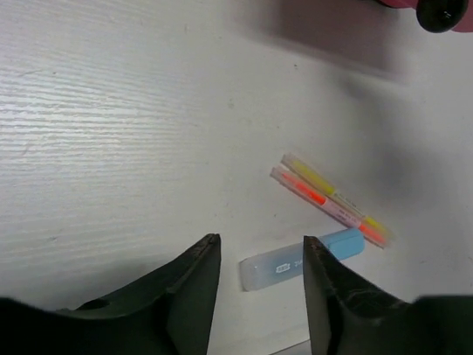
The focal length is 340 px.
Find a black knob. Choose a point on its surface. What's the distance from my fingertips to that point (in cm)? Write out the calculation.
Where the fingertips would meet: pixel (260, 243), depth ≈ 14.9 cm
Black knob: pixel (441, 9), depth ≈ 21.3 cm
Ahead = object depth − fingertip depth = 21.3 − 14.9 = 6.4 cm
Right of the fingertips ≈ 11.1 cm
Down from the fingertips ≈ -13.9 cm
Distance = √(ahead² + right² + down²) = √(6.4² + 11.1² + (-13.9)²) = 18.9 cm
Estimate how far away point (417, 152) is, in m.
0.373
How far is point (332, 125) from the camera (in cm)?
29.4
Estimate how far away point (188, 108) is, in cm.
21.7
